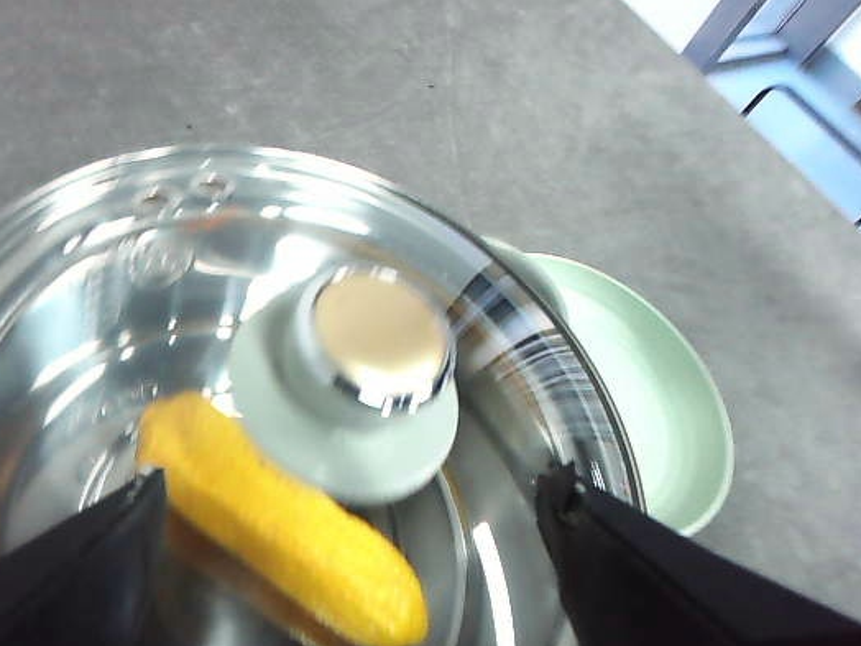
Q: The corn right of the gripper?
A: no
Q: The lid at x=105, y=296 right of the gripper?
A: no
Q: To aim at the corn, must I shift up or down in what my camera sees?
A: Needs to go down.
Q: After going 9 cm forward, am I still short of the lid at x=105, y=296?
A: yes
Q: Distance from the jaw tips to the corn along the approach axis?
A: 11.9 cm in the pointing direction.
